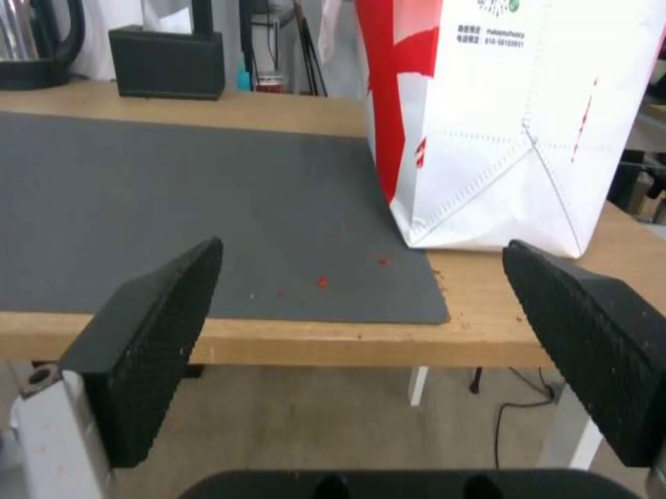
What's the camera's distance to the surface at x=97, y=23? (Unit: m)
about 0.751 meters
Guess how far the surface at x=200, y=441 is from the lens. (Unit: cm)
about 101.9 centimeters
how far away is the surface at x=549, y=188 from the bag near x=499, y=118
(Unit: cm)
about 7.5 centimeters
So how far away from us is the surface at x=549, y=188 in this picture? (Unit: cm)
about 31.7 centimeters
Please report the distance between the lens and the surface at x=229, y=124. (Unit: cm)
about 62.3 centimeters
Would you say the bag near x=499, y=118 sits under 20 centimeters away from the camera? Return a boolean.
false
